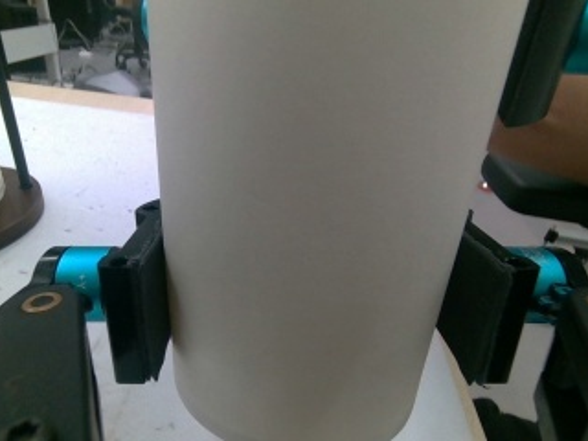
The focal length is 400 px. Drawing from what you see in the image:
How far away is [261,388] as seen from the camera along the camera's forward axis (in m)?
0.076

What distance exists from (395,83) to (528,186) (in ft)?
0.981

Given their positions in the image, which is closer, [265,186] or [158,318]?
[265,186]

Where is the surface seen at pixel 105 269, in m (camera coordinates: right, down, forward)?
(-0.035, 0.009, 0.072)

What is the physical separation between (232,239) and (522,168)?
319 mm

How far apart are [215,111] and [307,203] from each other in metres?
0.020

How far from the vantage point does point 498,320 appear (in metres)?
0.077

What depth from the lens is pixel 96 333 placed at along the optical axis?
18.1cm

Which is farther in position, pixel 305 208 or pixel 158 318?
pixel 158 318

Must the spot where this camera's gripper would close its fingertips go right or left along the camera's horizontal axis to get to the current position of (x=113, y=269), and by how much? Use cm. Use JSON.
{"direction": "left", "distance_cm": 3.4}

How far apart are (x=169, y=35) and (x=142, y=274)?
0.042 meters

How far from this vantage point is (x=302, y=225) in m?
0.063

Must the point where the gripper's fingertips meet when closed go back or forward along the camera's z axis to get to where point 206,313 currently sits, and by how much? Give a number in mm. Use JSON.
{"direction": "back", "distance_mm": 39}

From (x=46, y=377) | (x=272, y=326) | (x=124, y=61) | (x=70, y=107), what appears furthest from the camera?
(x=124, y=61)

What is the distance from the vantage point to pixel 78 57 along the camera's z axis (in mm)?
2901

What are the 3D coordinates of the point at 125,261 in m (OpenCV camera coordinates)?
(-0.032, 0.008, 0.074)

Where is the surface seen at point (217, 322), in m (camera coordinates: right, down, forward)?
(-0.014, 0.019, 0.074)

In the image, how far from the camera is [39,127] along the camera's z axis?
36.4cm

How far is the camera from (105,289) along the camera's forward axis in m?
0.073

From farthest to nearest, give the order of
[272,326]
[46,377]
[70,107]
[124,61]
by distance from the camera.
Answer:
[124,61], [70,107], [272,326], [46,377]

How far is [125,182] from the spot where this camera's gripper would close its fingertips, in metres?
0.230

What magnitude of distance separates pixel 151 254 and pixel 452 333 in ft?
0.221

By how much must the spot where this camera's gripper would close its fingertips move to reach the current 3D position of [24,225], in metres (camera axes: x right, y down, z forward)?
(-0.164, -0.005, 0.116)

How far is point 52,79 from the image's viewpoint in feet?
7.662

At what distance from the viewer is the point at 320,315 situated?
0.228ft

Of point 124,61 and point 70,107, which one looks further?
point 124,61

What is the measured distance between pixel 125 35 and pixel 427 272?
3887 mm
